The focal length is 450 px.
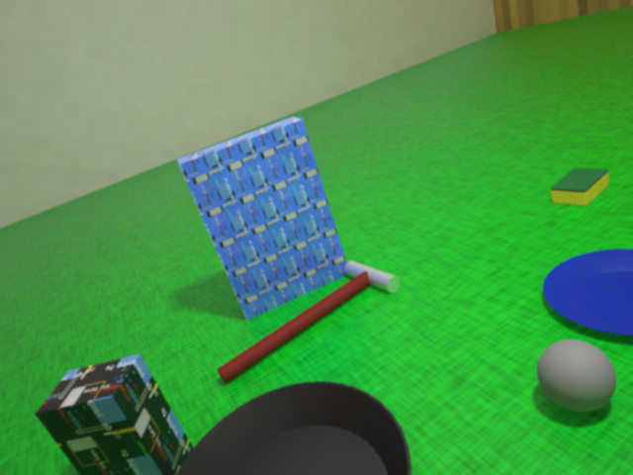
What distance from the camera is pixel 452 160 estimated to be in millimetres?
1188

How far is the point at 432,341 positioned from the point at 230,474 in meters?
0.290

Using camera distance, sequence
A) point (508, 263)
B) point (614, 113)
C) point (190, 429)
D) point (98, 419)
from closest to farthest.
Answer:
1. point (98, 419)
2. point (190, 429)
3. point (508, 263)
4. point (614, 113)

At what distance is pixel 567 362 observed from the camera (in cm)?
41.3

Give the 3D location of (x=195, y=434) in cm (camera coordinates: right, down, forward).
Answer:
(-15.2, 24.8, 56.2)

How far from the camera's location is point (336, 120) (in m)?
2.229

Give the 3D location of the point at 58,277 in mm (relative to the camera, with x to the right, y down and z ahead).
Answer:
(-746, 116, 1295)

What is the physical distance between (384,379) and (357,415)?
0.080 meters

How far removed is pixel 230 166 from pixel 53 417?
1.296ft

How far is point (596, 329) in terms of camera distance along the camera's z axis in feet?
1.645

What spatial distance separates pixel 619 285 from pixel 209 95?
98.43 inches

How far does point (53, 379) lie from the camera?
2.581 ft

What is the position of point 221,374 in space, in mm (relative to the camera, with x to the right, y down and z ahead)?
(-133, 191, 625)

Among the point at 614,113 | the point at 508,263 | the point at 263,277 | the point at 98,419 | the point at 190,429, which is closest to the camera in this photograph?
the point at 98,419

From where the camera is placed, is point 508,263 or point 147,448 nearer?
point 147,448

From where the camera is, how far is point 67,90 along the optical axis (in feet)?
7.626

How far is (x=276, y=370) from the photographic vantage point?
62.7cm

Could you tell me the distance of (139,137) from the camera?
253.6 centimetres

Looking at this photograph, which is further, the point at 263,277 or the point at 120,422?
the point at 263,277

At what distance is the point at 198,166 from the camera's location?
66.8cm

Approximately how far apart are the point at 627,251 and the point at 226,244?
0.577m

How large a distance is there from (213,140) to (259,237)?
7.072 ft

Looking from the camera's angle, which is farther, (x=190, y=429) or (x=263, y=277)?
(x=263, y=277)
